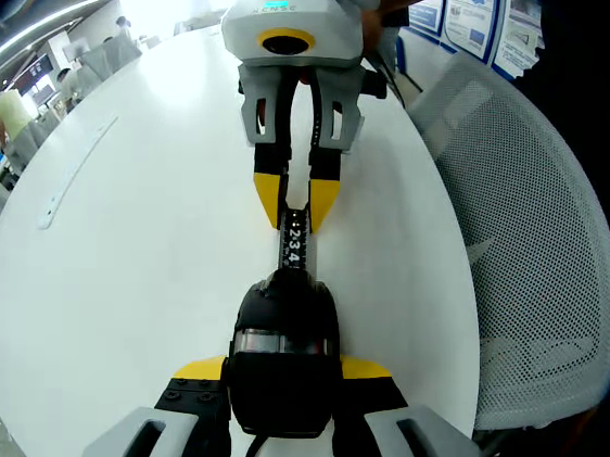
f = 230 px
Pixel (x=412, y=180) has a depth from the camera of 23.7 cm.
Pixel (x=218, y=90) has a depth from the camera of 35.6 cm.
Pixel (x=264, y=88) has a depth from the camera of 14.2 cm.
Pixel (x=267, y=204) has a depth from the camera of 18.0 cm.
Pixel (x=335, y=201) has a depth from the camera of 21.7 cm.
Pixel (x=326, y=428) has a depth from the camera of 11.7 cm.
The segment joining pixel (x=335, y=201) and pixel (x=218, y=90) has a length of 33.4 cm.
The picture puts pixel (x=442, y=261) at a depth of 18.7 cm.
